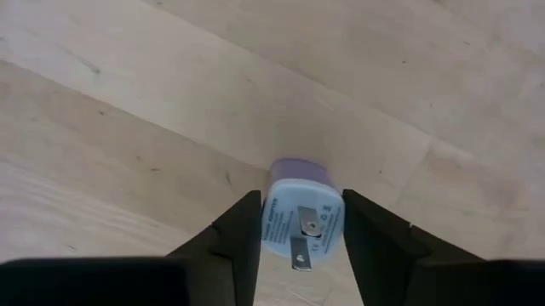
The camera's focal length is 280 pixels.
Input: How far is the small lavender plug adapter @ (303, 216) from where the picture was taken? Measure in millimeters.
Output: 95 mm.
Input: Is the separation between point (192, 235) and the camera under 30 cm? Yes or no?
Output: Yes.
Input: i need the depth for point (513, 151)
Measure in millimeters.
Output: 125 mm.
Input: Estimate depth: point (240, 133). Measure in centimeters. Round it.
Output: 12 cm.
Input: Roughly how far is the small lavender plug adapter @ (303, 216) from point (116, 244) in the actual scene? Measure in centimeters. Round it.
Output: 10 cm.
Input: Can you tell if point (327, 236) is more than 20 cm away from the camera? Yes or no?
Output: No.
